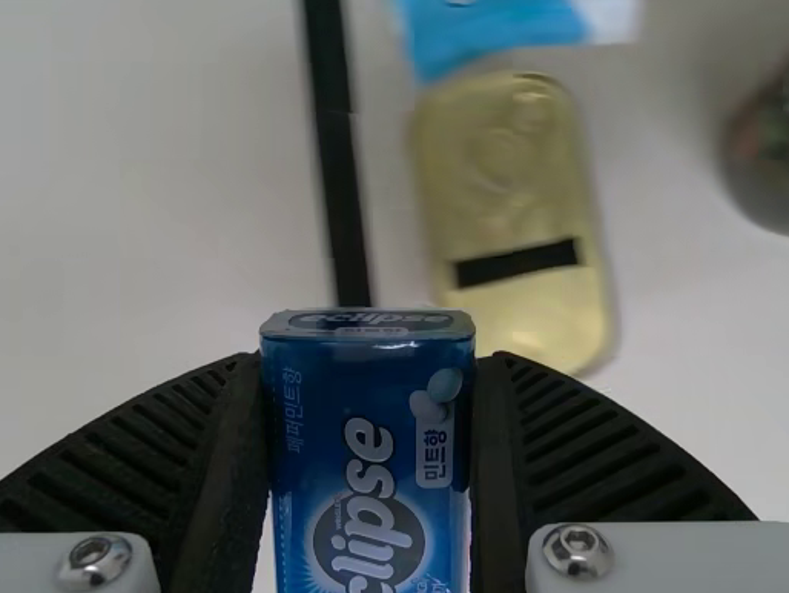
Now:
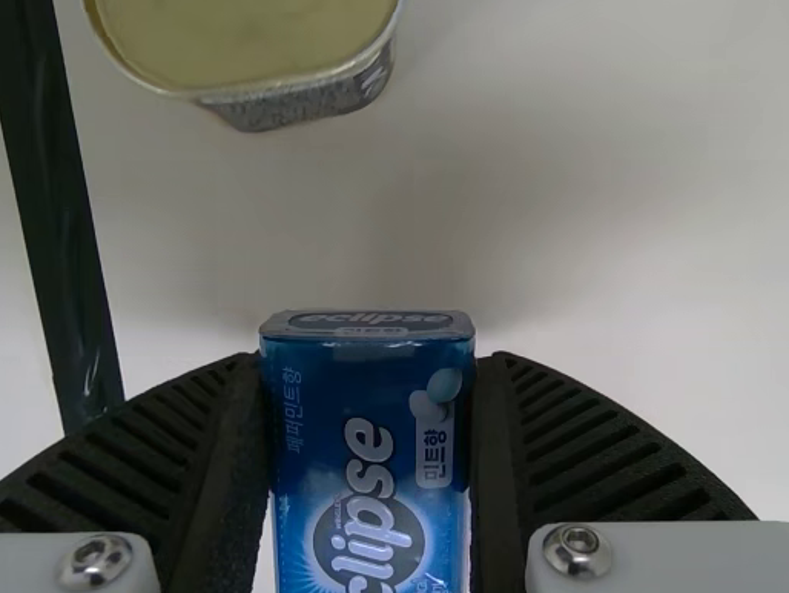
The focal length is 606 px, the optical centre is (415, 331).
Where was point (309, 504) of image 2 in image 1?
moved
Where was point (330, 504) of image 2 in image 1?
moved
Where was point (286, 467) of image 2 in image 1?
on the gripper
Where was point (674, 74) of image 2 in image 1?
[774, 324]
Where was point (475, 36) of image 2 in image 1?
[635, 303]
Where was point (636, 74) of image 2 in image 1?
[746, 325]
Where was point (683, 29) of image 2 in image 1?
[779, 295]
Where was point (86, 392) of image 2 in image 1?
hidden
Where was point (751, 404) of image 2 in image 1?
out of view
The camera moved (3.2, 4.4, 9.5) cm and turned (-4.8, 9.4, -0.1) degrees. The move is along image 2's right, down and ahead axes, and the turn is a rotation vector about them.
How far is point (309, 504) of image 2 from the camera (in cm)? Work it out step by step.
Same point in image 1: it moved, so can't triangulate
Depth by eye: about 11.0 cm
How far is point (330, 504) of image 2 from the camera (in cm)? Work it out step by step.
Same point in image 1: it moved, so can't triangulate
Depth by eye: about 10.9 cm
